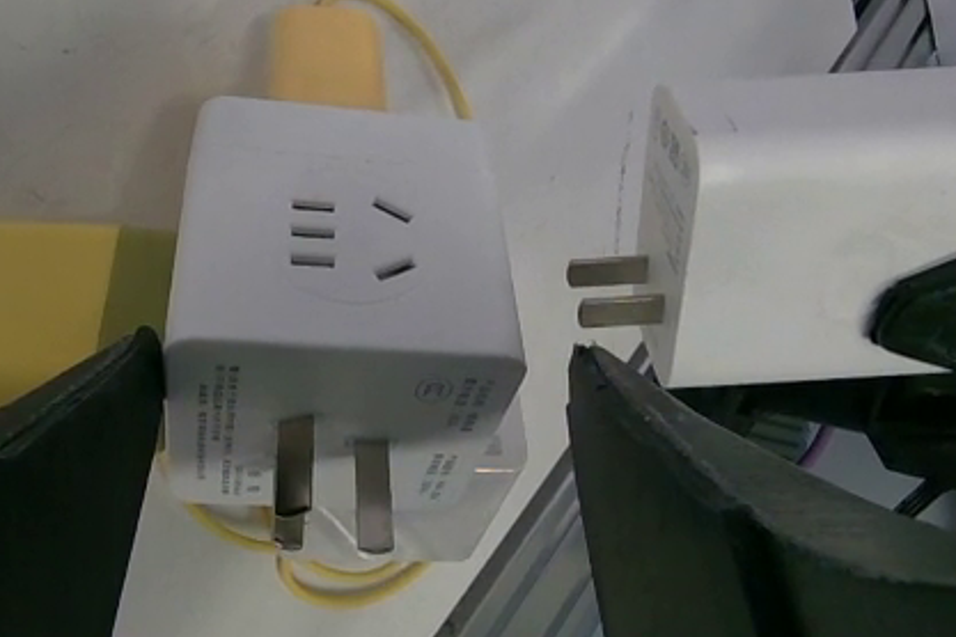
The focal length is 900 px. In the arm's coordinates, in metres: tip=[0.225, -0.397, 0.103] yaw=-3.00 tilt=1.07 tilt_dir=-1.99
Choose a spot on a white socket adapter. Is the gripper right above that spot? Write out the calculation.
White socket adapter: pixel (345, 326)
Going straight down, the gripper lands at: (364, 359)
Offset right in the picture ~ -0.003 m
Offset up in the picture ~ 0.006 m
Picture right, in the arm's axes = (cos(yaw), sin(yaw)) = (cos(-3.00), sin(-3.00)) = (-0.990, -0.141)
Picture up, in the arm's axes = (-sin(yaw), cos(yaw)) = (0.141, -0.990)
Move = offset right * picture right + offset up * picture up = -0.003 * (-0.990, -0.141) + 0.006 * (0.141, -0.990) = (0.004, -0.006) m
New position = tip + move = (0.225, -0.397) + (0.004, -0.006) = (0.229, -0.403) m
Length of the move = sqrt(0.004**2 + (-0.006)**2) = 0.007 m
Lined up (within 0.02 m)? 0.007 < 0.02, so yes
